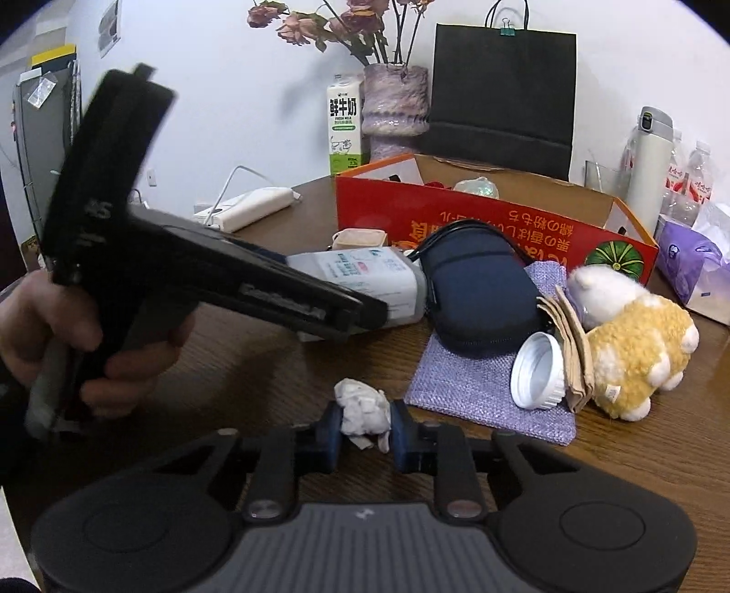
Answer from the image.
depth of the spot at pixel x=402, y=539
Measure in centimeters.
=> The camera is 4.8 centimeters from the spot at pixel x=402, y=539.
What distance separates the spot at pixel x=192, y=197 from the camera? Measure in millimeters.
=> Depth: 1157 millimeters.
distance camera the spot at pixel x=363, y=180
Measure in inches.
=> Approximately 12.3 inches.
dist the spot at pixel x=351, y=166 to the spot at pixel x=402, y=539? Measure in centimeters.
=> It's about 71.4 centimeters.
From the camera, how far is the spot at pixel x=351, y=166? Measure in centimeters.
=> The depth is 65.5 centimeters.
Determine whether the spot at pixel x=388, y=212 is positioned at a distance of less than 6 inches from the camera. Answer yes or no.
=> No
